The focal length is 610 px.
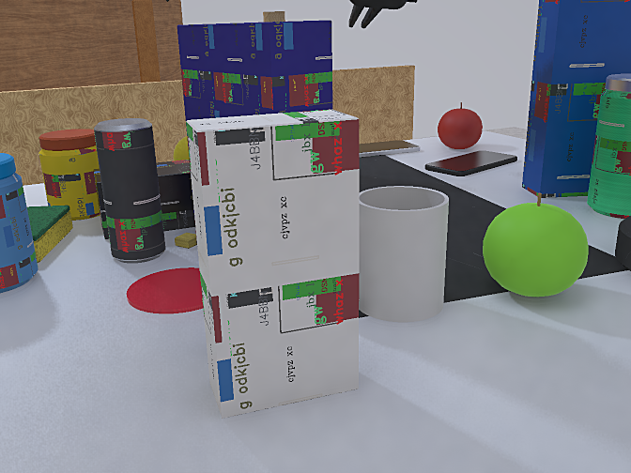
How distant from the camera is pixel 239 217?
32.1cm

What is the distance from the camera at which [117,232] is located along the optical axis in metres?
0.581

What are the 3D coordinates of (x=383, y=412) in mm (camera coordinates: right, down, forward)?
(40, 103, 360)

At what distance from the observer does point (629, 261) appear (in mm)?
542

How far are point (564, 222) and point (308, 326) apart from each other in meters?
0.233

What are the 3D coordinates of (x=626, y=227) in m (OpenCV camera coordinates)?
(0.278, -0.008, 0.553)

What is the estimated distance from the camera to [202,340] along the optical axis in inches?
17.55

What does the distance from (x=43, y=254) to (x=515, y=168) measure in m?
0.667

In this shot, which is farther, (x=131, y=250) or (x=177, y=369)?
(x=131, y=250)

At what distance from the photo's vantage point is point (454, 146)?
105.3 centimetres

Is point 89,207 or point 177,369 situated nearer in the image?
point 177,369

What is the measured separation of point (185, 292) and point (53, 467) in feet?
0.699

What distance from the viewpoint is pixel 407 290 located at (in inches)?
17.95

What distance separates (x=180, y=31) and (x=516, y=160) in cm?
60.6

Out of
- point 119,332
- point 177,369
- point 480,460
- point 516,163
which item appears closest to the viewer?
point 480,460

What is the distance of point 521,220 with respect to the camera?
0.476 metres

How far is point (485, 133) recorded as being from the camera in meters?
1.207
